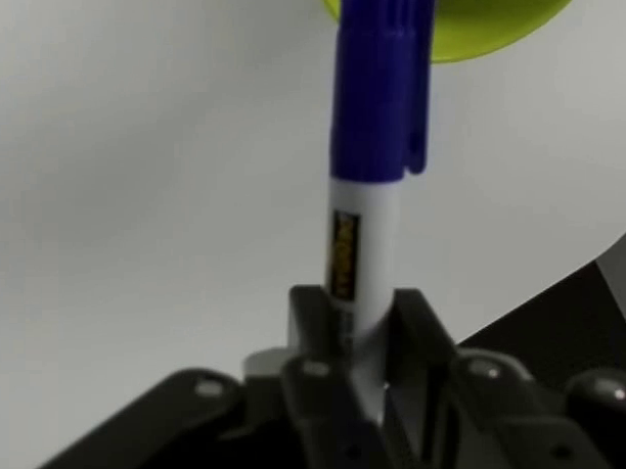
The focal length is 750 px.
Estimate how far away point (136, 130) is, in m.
0.378
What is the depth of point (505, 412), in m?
0.112
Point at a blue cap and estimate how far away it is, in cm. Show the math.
Location: (388, 13)
Edges: (334, 81), (428, 86)
Span in the image = √((428 − 334)² + (86 − 81)²) = 94 px
True span ≈ 1.9 cm
Depth = focal length × true span ÷ span in the image = 750 × 1.9 ÷ 94 = 15.2 cm
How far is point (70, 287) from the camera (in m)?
0.464
